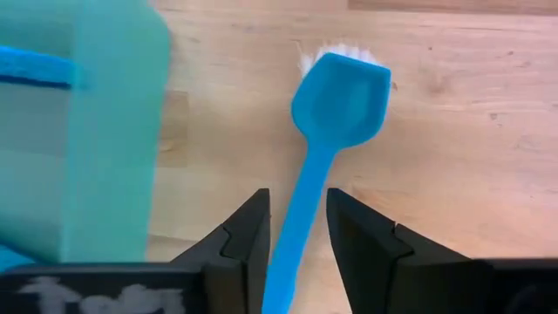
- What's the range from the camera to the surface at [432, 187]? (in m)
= 0.145
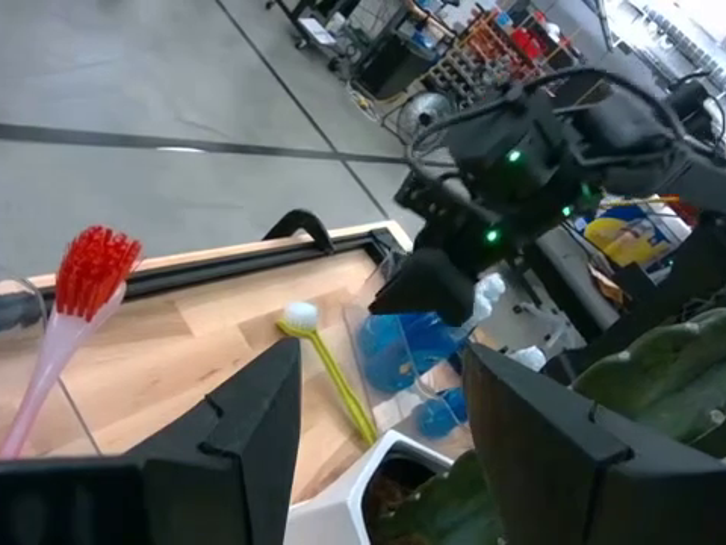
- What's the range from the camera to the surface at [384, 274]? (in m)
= 0.774
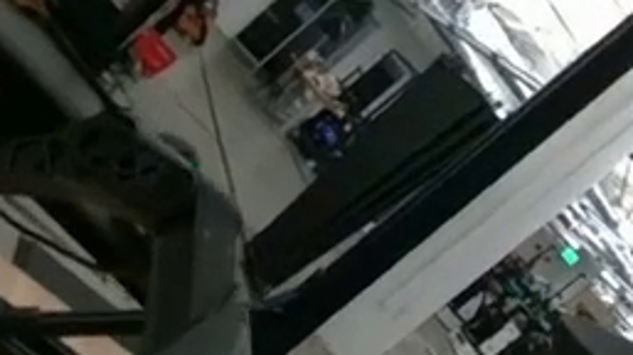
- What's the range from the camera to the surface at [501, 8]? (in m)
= 4.838
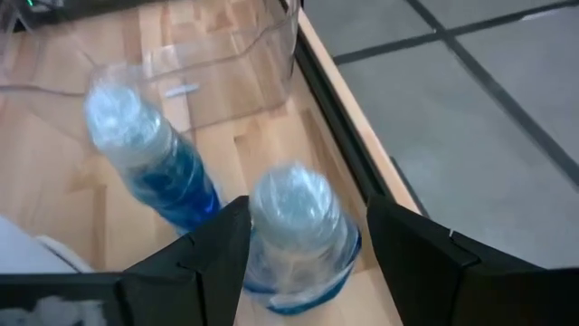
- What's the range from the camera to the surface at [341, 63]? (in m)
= 1.539
